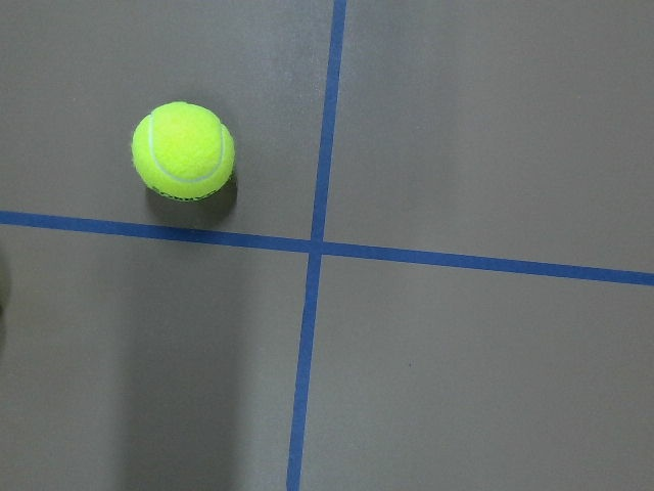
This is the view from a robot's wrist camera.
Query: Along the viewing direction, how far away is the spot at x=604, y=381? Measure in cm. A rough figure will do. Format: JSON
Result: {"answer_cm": 37}
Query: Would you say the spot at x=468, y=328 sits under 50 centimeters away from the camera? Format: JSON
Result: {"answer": true}
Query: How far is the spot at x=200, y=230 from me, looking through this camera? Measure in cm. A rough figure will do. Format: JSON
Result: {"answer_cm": 36}
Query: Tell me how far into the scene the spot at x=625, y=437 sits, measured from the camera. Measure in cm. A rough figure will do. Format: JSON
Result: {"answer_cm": 37}
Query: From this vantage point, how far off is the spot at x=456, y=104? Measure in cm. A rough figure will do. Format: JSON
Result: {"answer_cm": 38}
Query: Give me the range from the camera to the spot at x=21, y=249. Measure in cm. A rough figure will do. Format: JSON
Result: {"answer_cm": 36}
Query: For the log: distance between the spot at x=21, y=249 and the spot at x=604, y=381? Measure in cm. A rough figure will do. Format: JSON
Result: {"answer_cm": 46}
